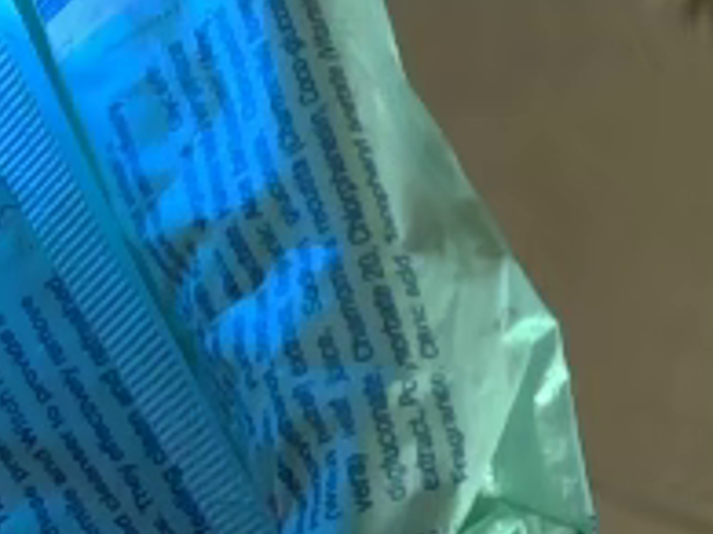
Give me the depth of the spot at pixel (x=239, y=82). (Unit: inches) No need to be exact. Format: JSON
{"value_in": 4}
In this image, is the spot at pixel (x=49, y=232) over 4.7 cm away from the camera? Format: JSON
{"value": true}
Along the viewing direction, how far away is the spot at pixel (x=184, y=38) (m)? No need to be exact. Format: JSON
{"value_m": 0.10}
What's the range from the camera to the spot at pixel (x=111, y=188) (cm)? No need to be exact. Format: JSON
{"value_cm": 11}
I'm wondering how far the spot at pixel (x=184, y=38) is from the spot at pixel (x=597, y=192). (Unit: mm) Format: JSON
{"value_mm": 142}
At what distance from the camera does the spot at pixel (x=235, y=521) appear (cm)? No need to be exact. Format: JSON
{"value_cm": 10}
